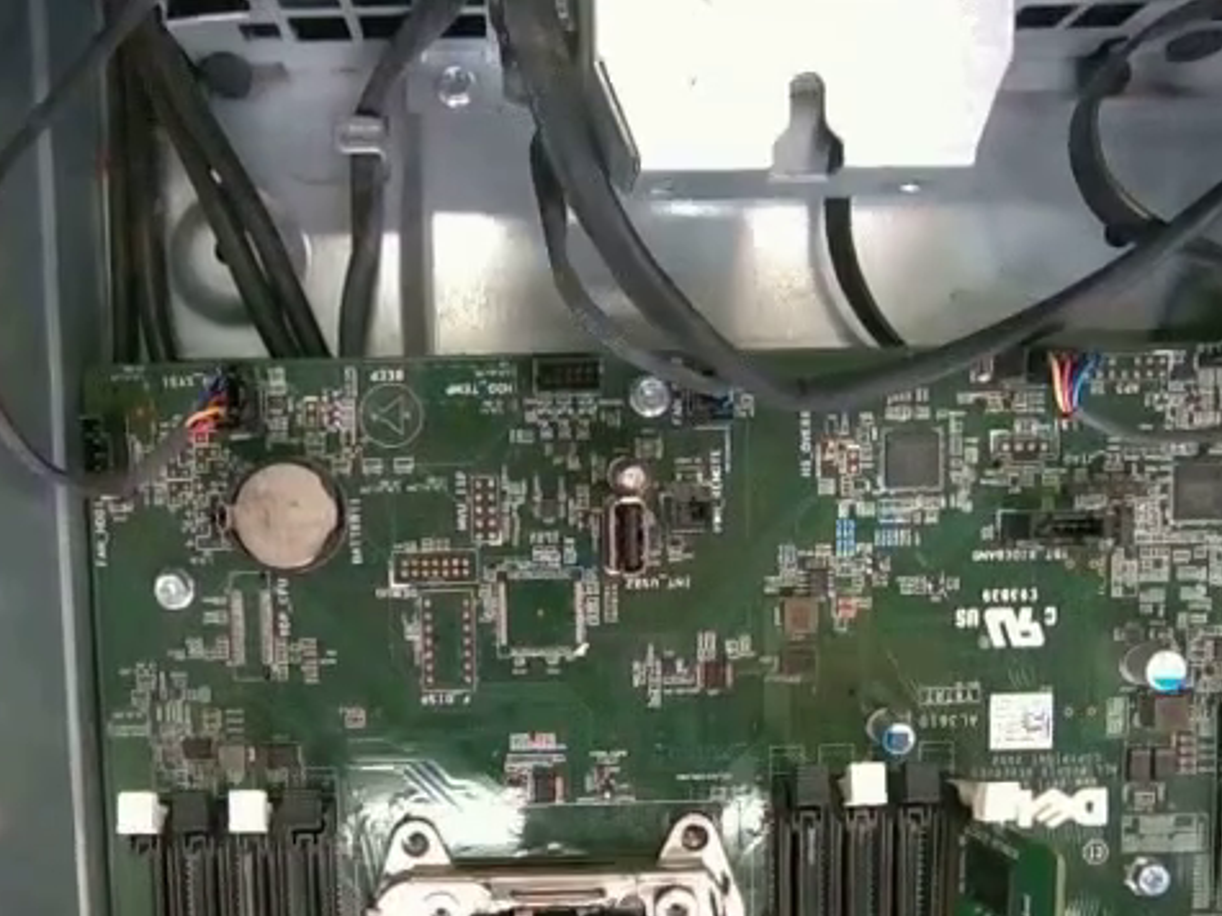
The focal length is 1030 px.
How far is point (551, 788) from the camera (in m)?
0.205
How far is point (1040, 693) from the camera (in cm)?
20.4
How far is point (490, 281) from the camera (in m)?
0.212
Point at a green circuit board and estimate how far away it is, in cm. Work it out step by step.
Position in the image: (559, 613)
Edges: (103, 724), (1217, 736)
Size in pixels = √((1217 − 103)² + (736 − 724)²) = 1114 px
True size ≈ 22.5 cm
Depth = focal length × true size / size in pixels = 1030 × 22.5 / 1114 = 20.8 cm
